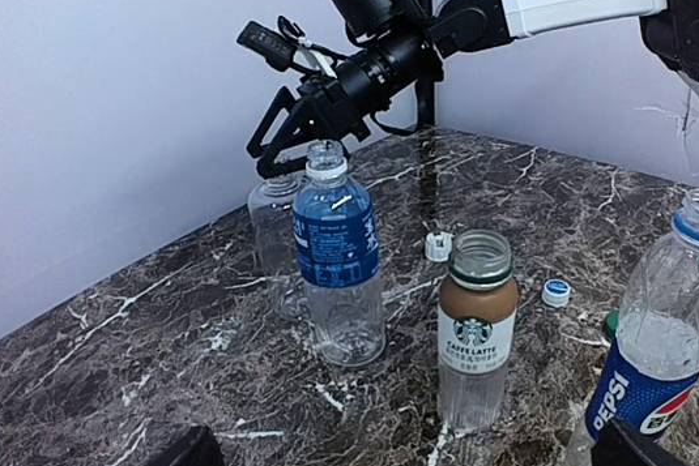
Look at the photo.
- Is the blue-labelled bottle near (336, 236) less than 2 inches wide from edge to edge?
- No
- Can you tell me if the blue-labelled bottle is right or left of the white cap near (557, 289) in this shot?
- Left
